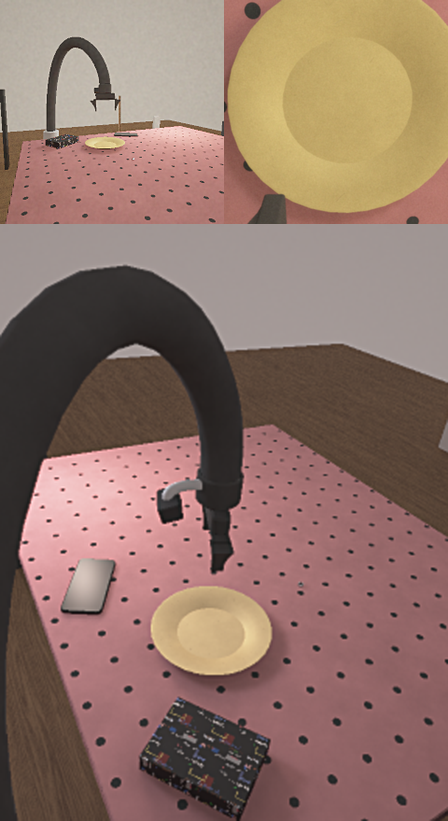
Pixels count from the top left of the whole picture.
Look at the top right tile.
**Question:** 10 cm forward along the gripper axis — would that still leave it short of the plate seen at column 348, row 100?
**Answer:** yes

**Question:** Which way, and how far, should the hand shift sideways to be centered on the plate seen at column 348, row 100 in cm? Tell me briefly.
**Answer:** Probably 0.9 cm left.

